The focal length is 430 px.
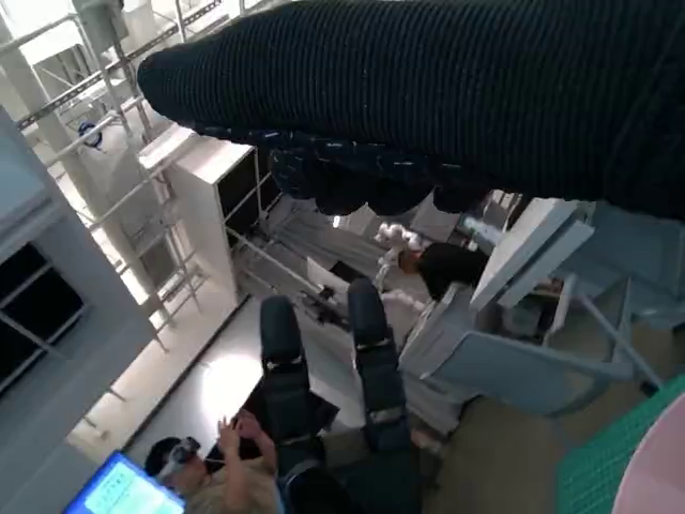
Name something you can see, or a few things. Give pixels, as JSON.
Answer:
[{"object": "glove", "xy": [428, 96]}, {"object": "seated person", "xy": [215, 471]}]

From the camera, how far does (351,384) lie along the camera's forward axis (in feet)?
13.778
